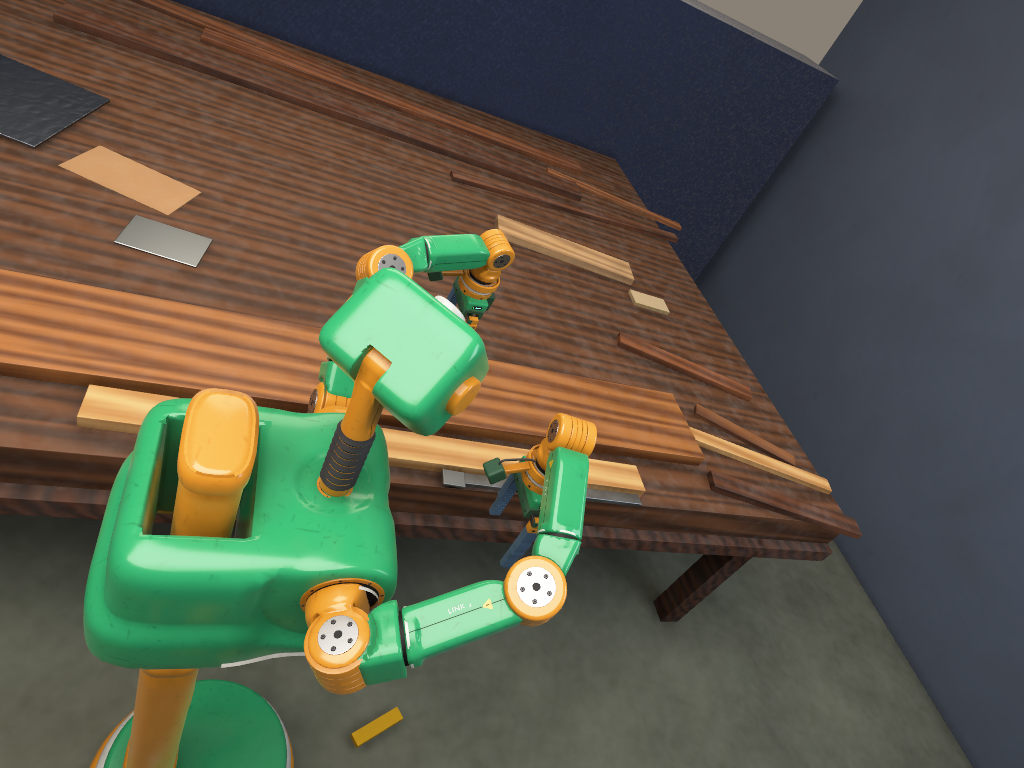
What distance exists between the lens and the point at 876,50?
11.188ft

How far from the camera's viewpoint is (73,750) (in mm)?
1453

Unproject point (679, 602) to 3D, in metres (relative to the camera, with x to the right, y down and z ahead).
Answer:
(0.593, 0.774, 2.319)

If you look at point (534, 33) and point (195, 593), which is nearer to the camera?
point (195, 593)

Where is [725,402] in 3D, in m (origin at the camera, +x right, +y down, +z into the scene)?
(0.694, 0.060, 2.129)

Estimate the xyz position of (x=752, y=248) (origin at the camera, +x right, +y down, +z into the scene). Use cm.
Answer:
(146.9, -82.8, 399.9)

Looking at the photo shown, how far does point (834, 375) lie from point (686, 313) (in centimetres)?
131.8

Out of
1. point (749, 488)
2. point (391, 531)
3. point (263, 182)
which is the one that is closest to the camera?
point (391, 531)

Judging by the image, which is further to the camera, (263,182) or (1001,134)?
(1001,134)

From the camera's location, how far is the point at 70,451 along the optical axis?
1110mm

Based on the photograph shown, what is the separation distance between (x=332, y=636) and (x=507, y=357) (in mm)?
1188

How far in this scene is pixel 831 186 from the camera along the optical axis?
11.600 ft

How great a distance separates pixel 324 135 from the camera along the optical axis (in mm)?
2308

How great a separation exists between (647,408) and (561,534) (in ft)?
3.721

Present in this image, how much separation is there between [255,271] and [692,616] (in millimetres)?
1950

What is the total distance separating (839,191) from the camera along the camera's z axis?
11.428 feet

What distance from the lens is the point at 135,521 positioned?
2.215 feet

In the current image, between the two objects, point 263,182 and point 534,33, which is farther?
point 534,33

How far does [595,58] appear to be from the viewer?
307.9 centimetres

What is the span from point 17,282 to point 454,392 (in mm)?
1098

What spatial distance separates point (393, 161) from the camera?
2.385 meters

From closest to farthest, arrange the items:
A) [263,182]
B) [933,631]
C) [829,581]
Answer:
[263,182]
[933,631]
[829,581]

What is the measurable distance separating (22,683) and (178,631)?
1.172m
